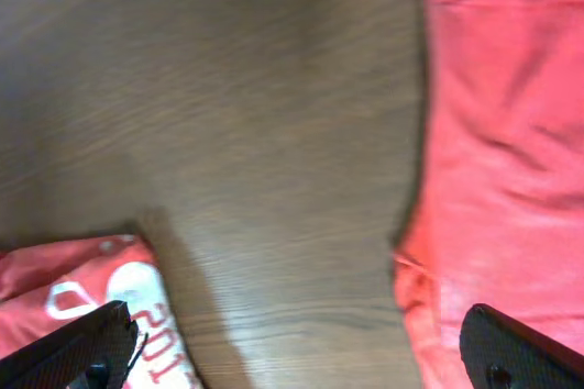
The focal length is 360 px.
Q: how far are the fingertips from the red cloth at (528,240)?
~15.6cm.
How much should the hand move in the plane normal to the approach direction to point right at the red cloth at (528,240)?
Right by 12.3cm, then down by 3.2cm.
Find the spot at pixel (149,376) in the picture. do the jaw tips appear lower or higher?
Higher.
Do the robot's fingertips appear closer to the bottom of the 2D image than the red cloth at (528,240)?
Yes.
